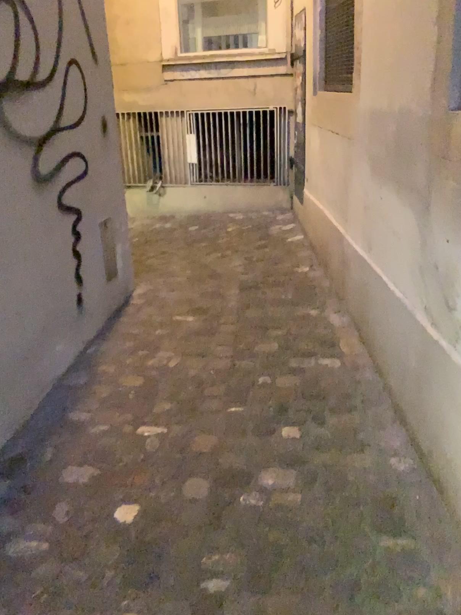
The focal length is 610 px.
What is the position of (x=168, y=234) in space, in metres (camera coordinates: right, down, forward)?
(-0.46, -0.55, 4.55)

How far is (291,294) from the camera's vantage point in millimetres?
3211

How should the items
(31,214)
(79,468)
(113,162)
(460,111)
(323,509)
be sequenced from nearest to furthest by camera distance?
1. (460,111)
2. (323,509)
3. (79,468)
4. (31,214)
5. (113,162)

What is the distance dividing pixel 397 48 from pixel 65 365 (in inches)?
68.3

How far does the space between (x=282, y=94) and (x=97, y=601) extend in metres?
4.04

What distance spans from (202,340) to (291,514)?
1.17 m

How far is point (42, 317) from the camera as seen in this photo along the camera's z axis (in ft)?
7.71

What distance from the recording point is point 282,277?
3.47 metres

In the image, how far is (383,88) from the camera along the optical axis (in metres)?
2.18

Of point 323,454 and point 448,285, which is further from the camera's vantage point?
point 323,454

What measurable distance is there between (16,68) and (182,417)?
138cm

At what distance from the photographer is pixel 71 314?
2.64 meters

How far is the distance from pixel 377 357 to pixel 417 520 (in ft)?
2.83

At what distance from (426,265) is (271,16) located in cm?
351

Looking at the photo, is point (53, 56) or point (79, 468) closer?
point (79, 468)

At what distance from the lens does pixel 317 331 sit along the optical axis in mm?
2773

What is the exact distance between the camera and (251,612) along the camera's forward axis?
147 centimetres

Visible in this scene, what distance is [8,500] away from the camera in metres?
1.83

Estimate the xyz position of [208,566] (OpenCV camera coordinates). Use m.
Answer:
(-0.06, 0.68, 1.60)

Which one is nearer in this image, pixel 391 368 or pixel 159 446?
pixel 159 446

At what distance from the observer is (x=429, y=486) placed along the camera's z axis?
1809mm

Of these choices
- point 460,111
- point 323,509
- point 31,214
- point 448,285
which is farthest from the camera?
point 31,214

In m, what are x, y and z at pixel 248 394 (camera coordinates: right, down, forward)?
(0.07, 0.34, 2.35)
